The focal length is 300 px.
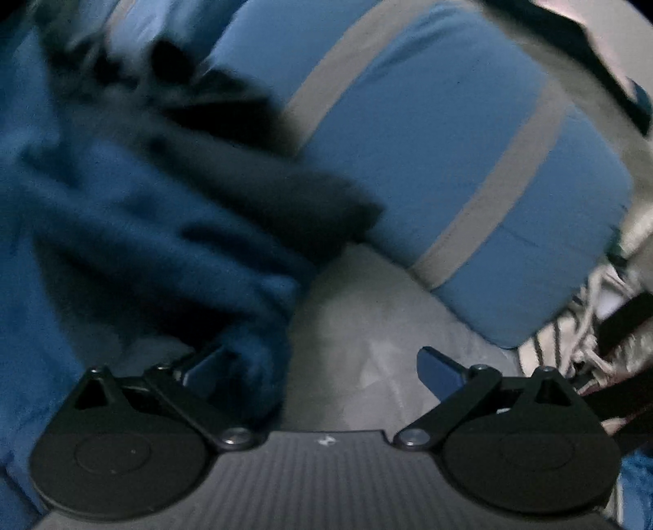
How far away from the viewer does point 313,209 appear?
0.758ft

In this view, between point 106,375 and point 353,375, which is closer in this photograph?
point 106,375

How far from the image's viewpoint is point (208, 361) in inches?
4.18

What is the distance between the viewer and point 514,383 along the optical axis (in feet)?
0.257

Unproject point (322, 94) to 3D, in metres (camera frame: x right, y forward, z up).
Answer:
(-0.006, 0.287, 0.199)

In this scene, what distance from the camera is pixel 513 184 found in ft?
0.916

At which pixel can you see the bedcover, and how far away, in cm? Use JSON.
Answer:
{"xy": [359, 347], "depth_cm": 25.2}

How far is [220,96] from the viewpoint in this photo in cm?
25.9

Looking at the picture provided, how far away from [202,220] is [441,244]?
252 mm

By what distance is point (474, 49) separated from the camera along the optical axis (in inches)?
9.53

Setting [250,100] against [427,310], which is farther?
[427,310]

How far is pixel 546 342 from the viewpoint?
0.328 metres

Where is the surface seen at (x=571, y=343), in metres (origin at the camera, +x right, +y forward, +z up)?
(0.306, 0.283, -0.083)

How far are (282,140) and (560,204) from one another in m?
0.336

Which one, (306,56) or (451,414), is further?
(306,56)

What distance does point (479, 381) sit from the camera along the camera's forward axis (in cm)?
8.0

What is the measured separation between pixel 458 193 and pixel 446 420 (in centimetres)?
28.7

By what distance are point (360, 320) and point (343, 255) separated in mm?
79
